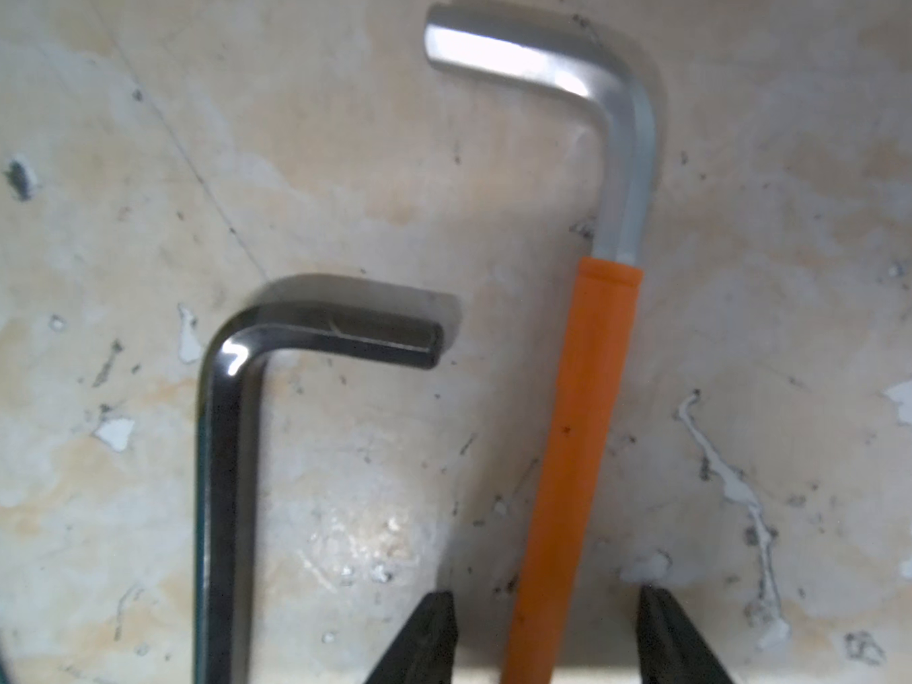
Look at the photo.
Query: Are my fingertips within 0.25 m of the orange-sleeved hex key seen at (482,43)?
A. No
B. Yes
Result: B
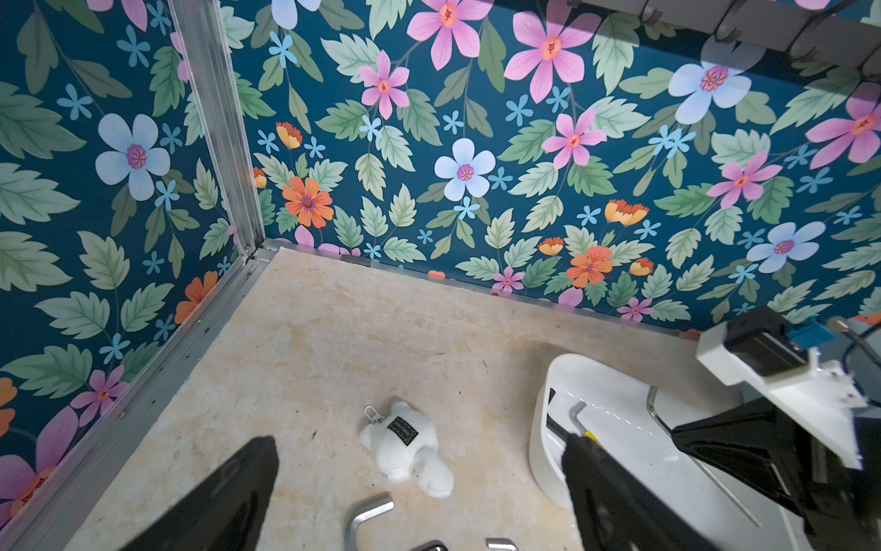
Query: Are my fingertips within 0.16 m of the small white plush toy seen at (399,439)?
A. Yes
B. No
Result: B
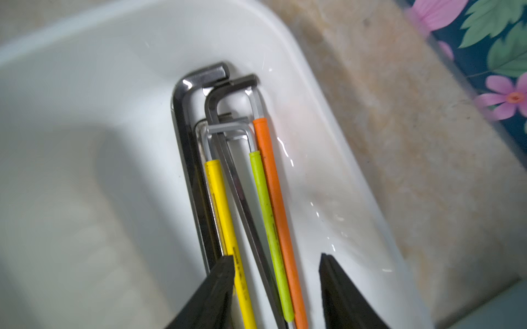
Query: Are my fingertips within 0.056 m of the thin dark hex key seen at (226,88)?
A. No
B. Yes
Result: A
